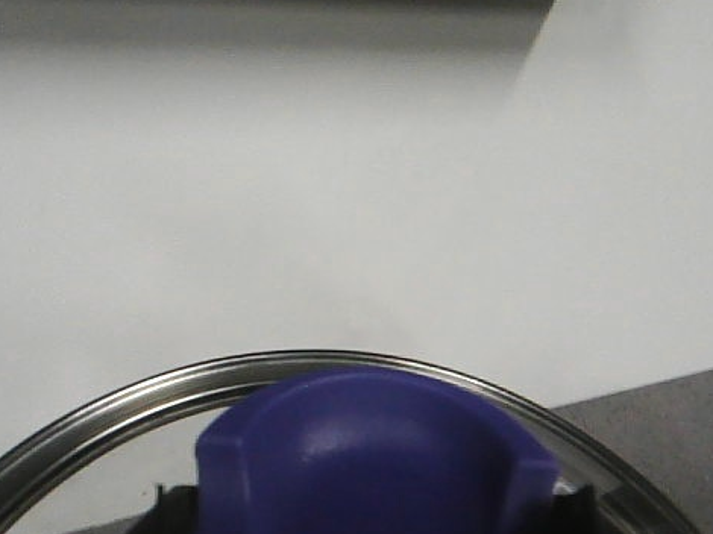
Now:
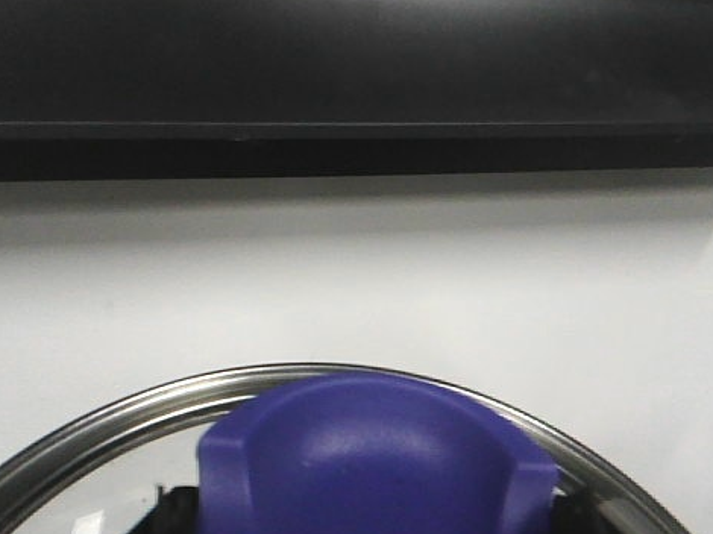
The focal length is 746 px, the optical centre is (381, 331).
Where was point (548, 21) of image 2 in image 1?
out of view
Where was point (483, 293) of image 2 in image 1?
[258, 126]
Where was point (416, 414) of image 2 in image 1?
moved
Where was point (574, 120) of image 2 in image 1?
out of view
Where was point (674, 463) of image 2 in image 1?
[483, 328]
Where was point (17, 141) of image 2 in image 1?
out of view
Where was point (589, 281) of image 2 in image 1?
[386, 118]
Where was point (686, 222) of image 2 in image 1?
[495, 51]
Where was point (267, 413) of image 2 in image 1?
moved
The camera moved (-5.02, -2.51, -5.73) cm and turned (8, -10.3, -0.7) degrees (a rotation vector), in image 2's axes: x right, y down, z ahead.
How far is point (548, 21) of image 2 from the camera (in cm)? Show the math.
Match in image 1: out of view, so can't triangulate
Depth by eye ≈ 34.8 cm
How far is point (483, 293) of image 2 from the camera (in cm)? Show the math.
Match in image 1: (258, 126)
Lens distortion: small
Corrected for the turn = (258, 126) rotated by (-8, 10.3, 0.7) degrees = (397, 236)
Shift in x = 397 − 483 = -86 px
Pixels from centre = 397 − 381 = 16 px
Depth = (focal length × move right − pixels from centre × move ahead) ÷ shift = (746 × (-5.02) − 16 × (-5.73)) ÷ (-86) = (-3744.92 − (-91.68)) ÷ (-86) = -3653.24 ÷ (-86) = 42.5 cm
